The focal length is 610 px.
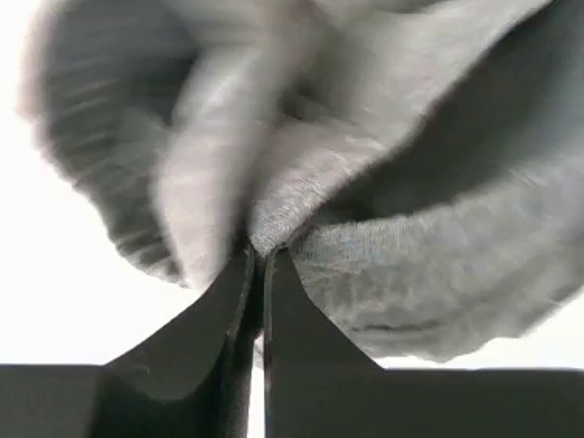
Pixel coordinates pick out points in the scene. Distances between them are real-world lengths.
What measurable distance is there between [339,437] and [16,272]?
524 millimetres

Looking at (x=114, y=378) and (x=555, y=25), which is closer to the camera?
(x=114, y=378)

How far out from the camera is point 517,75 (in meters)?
0.242

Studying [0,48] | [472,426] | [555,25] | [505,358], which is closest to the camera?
[472,426]

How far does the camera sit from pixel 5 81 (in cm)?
45.6

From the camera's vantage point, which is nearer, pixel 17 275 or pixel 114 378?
pixel 114 378

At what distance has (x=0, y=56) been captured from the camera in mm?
426

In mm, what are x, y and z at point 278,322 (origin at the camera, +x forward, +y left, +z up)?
(94, 2, -16)

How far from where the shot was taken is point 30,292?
19.58 inches

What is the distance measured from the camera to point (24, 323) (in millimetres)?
501

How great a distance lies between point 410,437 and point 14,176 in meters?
0.525

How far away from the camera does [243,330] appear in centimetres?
9.2

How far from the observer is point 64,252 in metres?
0.485

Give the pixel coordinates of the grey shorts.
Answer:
(413,191)

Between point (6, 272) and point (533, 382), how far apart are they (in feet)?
1.755

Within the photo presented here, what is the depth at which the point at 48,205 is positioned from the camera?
489 mm

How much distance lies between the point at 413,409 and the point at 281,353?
0.169ft

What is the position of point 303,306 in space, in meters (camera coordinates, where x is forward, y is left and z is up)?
(0.102, -0.002, -0.014)
